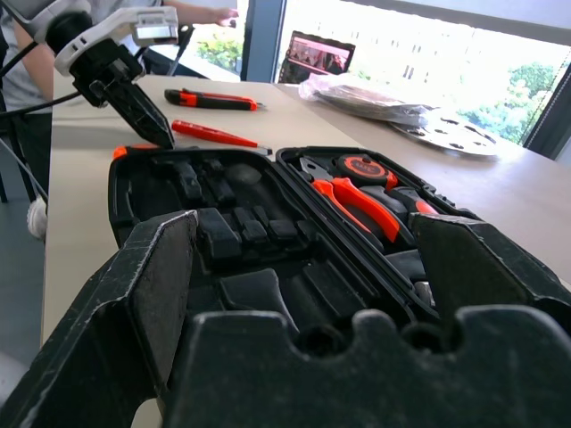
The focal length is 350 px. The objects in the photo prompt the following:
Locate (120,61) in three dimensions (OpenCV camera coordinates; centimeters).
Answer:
(-14.6, -13.9, 32.0)

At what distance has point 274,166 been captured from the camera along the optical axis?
0.323 metres

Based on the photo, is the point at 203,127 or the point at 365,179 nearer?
the point at 365,179

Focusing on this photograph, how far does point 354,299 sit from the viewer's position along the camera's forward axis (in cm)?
20.8

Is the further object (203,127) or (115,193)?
(203,127)

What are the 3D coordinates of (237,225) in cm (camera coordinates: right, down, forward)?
(-3.1, 0.9, 25.3)

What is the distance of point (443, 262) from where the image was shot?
0.275ft

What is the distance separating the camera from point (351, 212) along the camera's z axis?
29.1 cm

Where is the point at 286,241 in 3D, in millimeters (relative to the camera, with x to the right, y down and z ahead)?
(4, 19, 239)

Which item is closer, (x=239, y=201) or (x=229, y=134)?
(x=239, y=201)

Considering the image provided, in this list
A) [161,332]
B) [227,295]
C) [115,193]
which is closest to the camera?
[161,332]

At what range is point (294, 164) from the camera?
0.360 m

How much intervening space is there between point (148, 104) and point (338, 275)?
24.4 cm

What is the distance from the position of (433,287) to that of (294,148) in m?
0.294

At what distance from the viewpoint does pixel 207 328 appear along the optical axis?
2.02 inches

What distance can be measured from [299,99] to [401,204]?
425mm

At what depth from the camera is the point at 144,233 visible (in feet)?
0.245

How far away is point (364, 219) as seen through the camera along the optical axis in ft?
0.933

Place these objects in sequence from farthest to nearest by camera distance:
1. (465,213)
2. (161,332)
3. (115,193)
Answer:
(465,213) → (115,193) → (161,332)

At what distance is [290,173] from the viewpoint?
312 mm

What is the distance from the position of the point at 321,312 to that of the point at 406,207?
15.8 centimetres

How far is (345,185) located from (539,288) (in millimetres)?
257

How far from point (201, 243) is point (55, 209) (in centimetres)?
12.5
